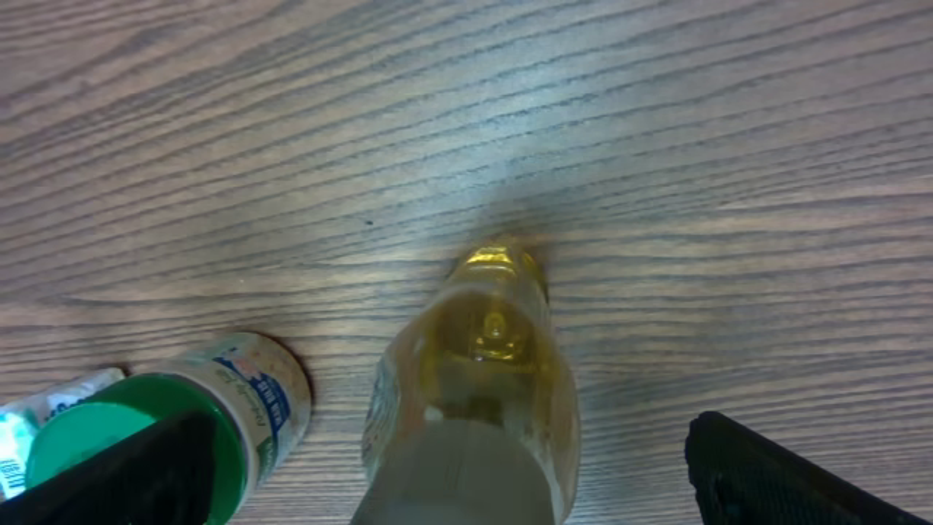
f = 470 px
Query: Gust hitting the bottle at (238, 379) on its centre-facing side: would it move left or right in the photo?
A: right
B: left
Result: B
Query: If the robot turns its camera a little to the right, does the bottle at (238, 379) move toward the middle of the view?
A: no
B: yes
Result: A
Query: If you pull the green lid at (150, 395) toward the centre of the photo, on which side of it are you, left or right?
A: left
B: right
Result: B
